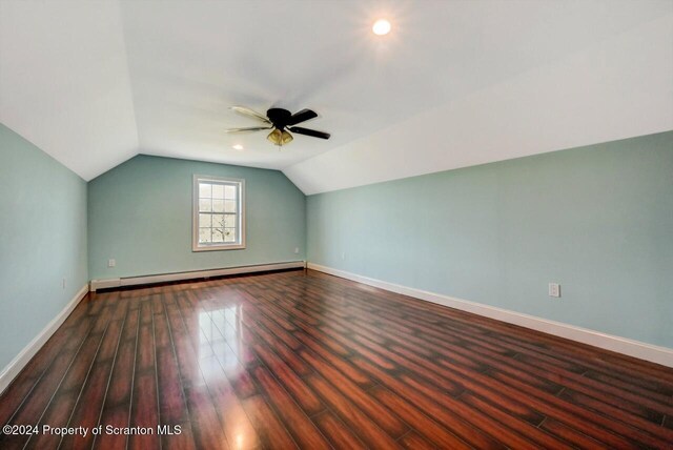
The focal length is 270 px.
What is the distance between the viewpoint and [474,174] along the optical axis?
138 inches

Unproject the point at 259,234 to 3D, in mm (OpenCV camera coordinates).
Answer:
(-1807, 234, 6242)

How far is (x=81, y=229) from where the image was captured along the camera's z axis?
4.09 m

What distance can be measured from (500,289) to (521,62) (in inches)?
94.5

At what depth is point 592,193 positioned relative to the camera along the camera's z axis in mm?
2568

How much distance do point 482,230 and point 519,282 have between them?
0.72 m

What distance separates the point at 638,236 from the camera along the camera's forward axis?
2.33 m

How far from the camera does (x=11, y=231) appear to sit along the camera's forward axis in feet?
6.80

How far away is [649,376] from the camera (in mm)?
2008

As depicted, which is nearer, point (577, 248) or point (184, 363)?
point (184, 363)

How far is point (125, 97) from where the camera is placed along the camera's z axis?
2541 mm

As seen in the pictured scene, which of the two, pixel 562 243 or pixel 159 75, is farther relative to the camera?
pixel 562 243

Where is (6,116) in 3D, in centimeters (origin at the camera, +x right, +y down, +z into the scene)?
(-231, -76, 187)

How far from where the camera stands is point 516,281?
3076 millimetres

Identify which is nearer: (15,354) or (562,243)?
(15,354)

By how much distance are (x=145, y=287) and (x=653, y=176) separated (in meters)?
6.80

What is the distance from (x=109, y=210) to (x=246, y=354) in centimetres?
412

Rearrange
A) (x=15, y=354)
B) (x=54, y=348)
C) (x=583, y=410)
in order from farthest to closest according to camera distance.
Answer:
1. (x=54, y=348)
2. (x=15, y=354)
3. (x=583, y=410)

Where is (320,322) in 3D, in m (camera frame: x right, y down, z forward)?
(-0.19, 1.15, 3.15)

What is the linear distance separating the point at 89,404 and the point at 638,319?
14.0ft

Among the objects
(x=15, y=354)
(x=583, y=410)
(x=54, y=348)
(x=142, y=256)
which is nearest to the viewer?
(x=583, y=410)

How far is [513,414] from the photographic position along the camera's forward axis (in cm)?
160

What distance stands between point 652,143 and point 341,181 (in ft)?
13.5
